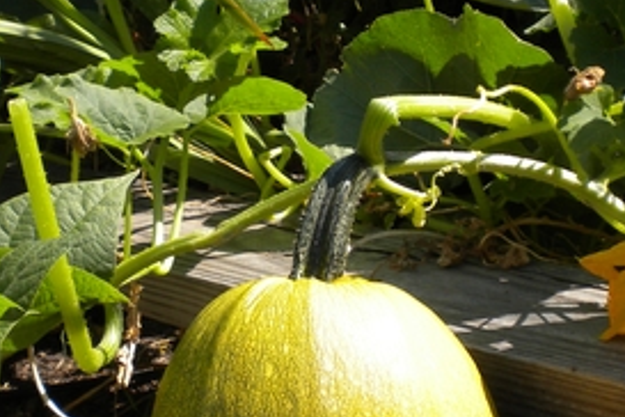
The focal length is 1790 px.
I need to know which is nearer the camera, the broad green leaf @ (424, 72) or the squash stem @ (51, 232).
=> the squash stem
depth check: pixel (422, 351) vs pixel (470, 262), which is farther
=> pixel (470, 262)
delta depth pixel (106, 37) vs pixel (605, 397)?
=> approximately 28 centimetres
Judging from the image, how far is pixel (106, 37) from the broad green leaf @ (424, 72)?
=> approximately 26 centimetres
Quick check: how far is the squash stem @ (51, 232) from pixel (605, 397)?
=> approximately 27 centimetres
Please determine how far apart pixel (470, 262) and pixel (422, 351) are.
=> approximately 21 centimetres
